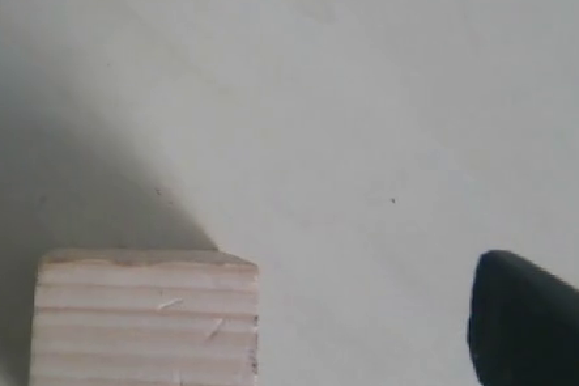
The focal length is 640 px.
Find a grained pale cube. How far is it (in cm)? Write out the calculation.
Position in the image: (144, 368)
Edges: (32, 356), (255, 356)
Size in the image = 255 - 32 = 223 px
Real size ≈ 4.9 cm
Distance = focal length × real size / size in the image = 640 × 4.9 / 223 = 14.1 cm
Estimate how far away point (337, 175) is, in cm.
20.8
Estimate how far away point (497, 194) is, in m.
0.216
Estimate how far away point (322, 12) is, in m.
0.217
